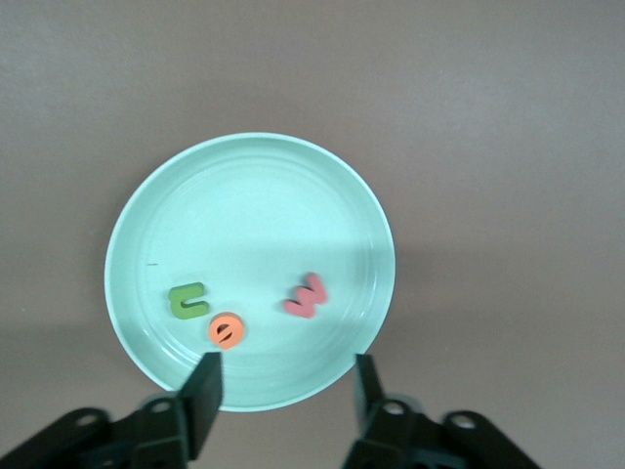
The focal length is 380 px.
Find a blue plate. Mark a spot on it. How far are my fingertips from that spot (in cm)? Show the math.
Where the fingertips would meet: at (290, 373), depth ~ 16.4 cm
Blue plate: at (248, 212), depth ~ 27.0 cm
Forward = object depth - fingertip depth = 27.0 - 16.4 = 10.6 cm
Right of the fingertips ~ -3.6 cm
Down from the fingertips ~ -7.7 cm
Total distance = sqrt(forward**2 + right**2 + down**2) = sqrt(10.6**2 + (-3.6)**2 + (-7.7)**2) = 13.6 cm
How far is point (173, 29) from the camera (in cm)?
24.3
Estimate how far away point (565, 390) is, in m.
0.386
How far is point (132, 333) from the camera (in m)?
0.254
